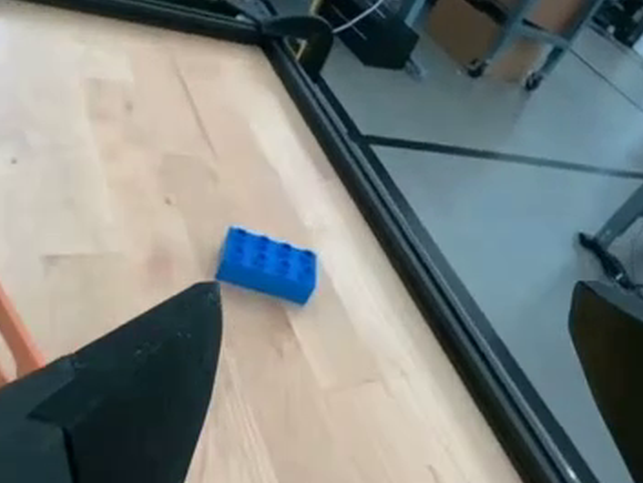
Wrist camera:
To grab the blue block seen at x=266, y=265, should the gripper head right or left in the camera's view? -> left
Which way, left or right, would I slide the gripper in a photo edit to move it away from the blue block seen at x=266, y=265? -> right
